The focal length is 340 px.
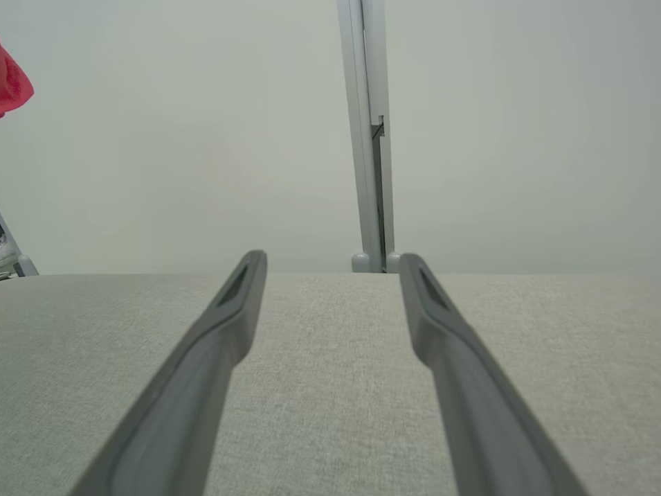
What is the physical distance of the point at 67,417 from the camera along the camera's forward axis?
0.781ft

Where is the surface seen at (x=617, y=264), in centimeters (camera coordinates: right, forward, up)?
(48.9, 55.1, -2.9)

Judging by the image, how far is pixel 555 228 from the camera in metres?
0.555

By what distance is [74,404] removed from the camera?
247 millimetres

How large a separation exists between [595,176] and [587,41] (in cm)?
19.3

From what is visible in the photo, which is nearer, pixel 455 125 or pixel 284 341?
pixel 284 341

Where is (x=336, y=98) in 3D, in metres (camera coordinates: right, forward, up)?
(0.009, 0.554, 0.248)

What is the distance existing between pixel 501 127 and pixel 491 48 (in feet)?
0.366

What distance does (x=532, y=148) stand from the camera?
510mm

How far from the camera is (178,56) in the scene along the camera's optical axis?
586 millimetres

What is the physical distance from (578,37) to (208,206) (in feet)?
2.237

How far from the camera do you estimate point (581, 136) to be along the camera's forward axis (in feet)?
1.592

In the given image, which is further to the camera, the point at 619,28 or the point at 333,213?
the point at 333,213

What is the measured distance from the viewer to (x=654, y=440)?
17.3 centimetres

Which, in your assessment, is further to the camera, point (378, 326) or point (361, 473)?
point (378, 326)

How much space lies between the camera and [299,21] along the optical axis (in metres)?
0.517

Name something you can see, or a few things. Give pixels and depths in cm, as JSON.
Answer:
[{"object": "pale wall panel", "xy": [554, 136], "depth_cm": 49.6}, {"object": "grey post", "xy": [364, 138], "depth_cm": 57.7}]

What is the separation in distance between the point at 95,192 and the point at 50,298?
43.1 cm
